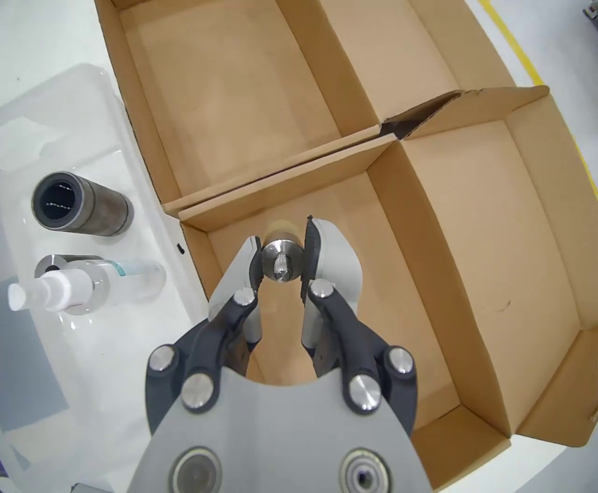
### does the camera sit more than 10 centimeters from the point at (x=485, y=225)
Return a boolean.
true

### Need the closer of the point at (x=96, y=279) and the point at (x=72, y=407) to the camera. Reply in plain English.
The point at (x=96, y=279) is closest.

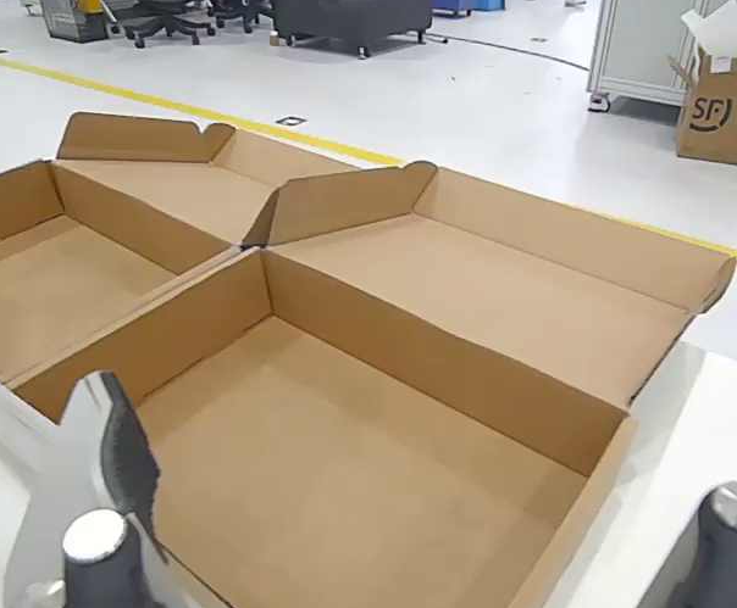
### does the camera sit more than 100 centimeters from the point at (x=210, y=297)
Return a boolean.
false

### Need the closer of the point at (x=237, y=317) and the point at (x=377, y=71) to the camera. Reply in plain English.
The point at (x=237, y=317) is closest.

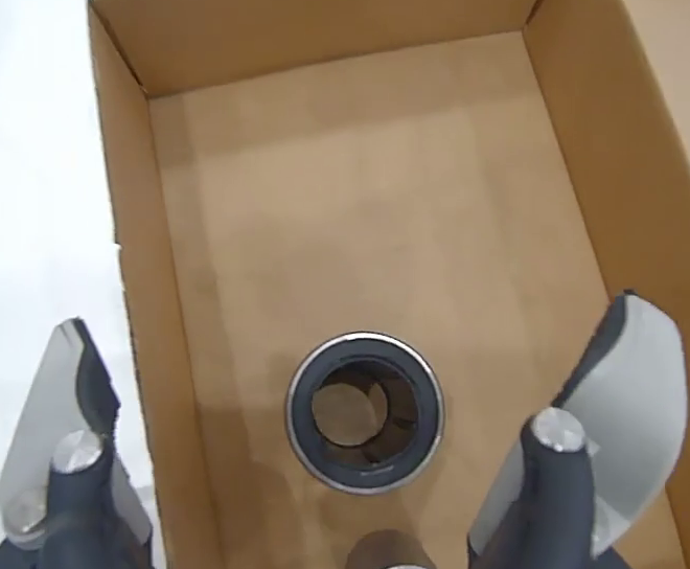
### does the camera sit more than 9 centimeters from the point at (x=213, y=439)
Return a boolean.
true

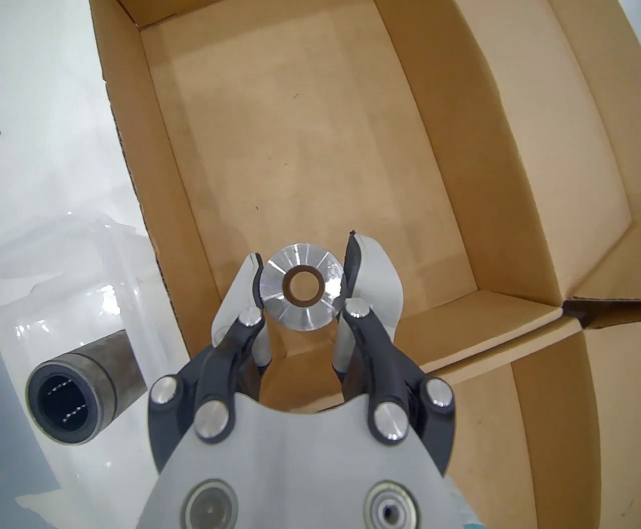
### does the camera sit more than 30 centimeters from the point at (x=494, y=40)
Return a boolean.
false

